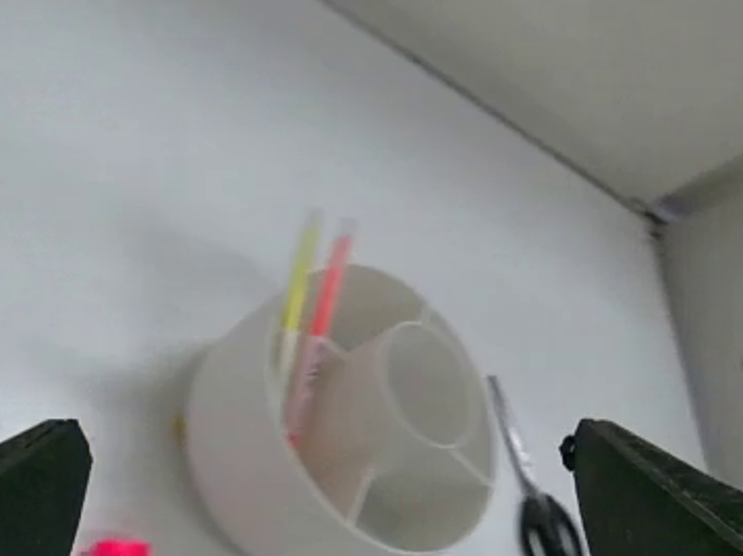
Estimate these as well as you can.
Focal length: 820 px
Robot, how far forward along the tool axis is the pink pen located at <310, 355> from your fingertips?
14.4cm

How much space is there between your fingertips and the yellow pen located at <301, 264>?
21.9cm

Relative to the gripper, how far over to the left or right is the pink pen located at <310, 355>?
Left by 1.6cm

